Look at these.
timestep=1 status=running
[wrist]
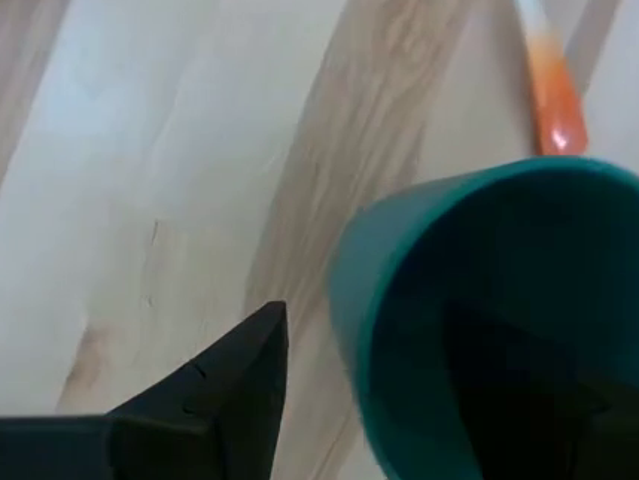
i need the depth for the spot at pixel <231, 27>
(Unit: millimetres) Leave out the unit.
170

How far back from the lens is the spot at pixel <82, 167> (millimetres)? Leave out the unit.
167

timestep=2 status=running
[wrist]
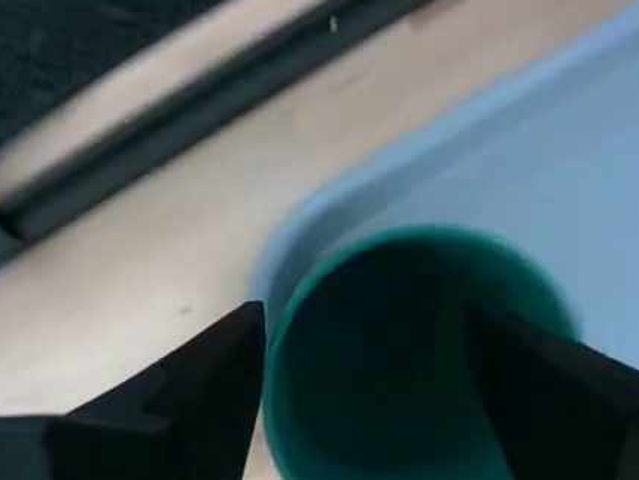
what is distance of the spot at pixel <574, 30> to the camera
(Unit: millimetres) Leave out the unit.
218

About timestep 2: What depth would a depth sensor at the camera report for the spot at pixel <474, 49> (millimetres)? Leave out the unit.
217

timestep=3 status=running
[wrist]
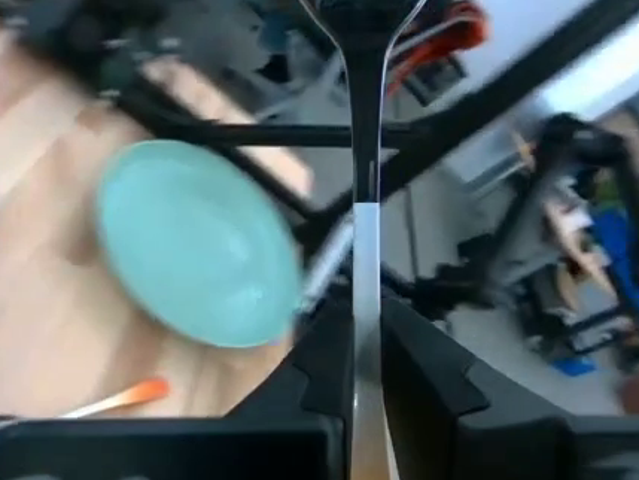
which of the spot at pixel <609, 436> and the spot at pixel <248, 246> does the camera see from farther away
spot at pixel <248, 246>

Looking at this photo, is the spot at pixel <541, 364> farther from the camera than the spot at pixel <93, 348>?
yes

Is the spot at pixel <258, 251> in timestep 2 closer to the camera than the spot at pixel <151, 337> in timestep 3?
yes

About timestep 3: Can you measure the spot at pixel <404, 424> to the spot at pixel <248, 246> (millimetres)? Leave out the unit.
519

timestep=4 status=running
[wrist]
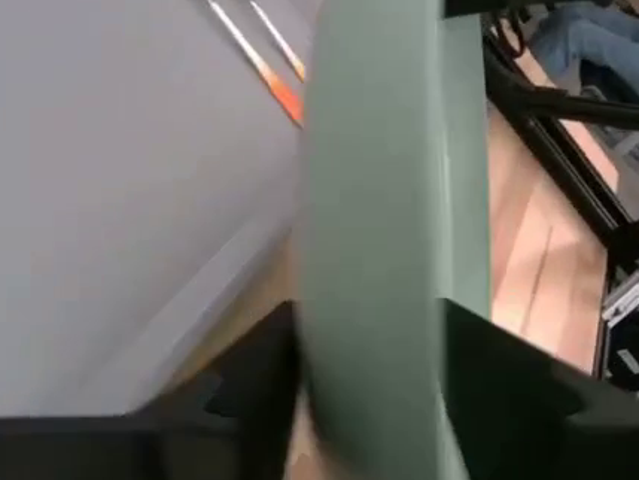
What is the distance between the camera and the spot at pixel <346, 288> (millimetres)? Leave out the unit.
83

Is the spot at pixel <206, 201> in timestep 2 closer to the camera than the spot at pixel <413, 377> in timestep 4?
no

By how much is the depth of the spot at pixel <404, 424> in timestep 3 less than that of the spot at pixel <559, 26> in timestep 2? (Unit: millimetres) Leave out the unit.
139

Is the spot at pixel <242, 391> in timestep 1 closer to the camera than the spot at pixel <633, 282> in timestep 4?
yes

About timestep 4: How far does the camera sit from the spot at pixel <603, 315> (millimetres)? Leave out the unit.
520

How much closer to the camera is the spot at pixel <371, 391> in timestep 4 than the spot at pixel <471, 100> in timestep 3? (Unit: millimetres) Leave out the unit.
464

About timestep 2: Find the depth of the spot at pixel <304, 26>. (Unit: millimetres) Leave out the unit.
202

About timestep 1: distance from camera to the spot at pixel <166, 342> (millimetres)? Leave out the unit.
178

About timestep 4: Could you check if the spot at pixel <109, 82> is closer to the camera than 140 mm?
no

